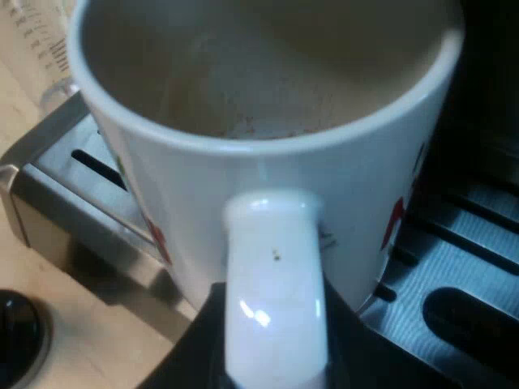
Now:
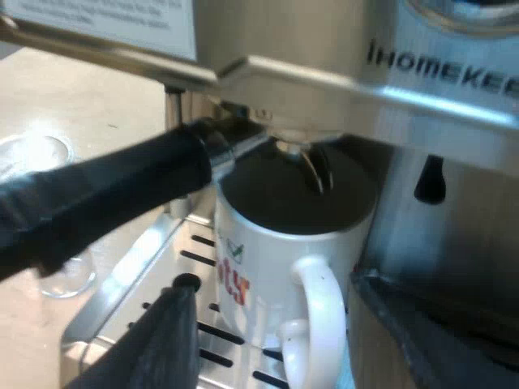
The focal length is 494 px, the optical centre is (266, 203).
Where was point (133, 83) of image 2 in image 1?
out of view
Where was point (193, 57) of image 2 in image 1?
out of view
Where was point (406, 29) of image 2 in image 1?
out of view
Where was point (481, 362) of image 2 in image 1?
on the gripper
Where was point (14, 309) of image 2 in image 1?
[8, 134]
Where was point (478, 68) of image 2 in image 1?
out of view
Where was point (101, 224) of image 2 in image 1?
out of view
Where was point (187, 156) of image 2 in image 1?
out of view
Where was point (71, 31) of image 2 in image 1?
out of view
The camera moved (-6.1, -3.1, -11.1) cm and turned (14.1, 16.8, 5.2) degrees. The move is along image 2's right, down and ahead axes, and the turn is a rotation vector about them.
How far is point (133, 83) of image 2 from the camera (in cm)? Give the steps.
Same point in image 1: out of view, so can't triangulate
Depth by eye ≈ 61.4 cm
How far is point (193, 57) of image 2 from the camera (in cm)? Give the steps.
Same point in image 1: out of view, so can't triangulate
Depth by eye ≈ 15.3 cm
